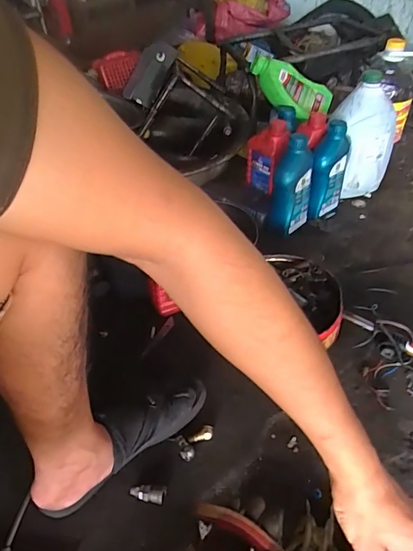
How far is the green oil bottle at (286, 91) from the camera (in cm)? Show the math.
Edge pixels: (250, 65), (326, 113)
Actual size ≈ 23.6 cm
Size in pixels = √((326 - 250)² + (113 - 65)²) = 90 px
Focal length ≈ 420 px
Distance from the camera = focal length × actual size / size in pixels = 420 × 23.6 / 90 = 110.1 cm
